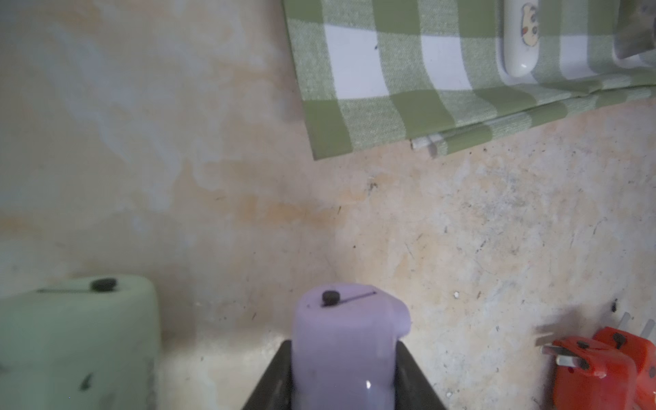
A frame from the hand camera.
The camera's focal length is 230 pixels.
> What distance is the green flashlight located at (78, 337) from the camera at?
approx. 2.4 inches
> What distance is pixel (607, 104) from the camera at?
approx. 4.7 inches
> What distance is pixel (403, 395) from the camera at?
approx. 2.9 inches
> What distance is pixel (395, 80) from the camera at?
approx. 3.8 inches
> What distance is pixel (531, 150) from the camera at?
approx. 5.5 inches
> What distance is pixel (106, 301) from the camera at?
approx. 2.7 inches
